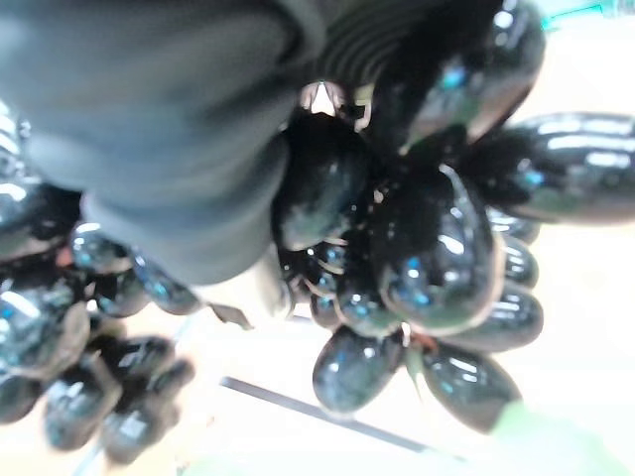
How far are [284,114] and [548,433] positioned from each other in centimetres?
12.2

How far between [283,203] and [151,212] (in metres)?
0.028

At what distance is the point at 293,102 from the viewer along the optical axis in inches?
2.38

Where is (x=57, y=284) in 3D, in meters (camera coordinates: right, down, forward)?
(-0.074, 0.009, 0.095)

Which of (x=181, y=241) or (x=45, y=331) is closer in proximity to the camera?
(x=181, y=241)

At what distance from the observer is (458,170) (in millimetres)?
75

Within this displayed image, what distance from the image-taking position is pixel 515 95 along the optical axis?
62mm

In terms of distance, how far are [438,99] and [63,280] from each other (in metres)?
0.112

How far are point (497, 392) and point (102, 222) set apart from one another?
11.5 centimetres

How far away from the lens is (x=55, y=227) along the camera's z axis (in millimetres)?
92

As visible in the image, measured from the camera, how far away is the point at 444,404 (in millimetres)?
100

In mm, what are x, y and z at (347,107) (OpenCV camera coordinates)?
(12, -39, 84)

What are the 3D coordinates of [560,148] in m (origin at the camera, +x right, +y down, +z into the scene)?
(0.051, -0.021, 0.063)

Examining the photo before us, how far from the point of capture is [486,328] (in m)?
0.089

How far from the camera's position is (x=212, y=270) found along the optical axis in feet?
0.250

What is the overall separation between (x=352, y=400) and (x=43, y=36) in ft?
0.362

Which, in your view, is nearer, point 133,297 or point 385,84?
point 385,84

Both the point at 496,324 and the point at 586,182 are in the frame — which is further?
the point at 496,324

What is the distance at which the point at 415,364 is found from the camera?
105 mm

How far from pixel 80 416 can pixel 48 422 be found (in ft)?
0.066

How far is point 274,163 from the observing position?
0.225 feet
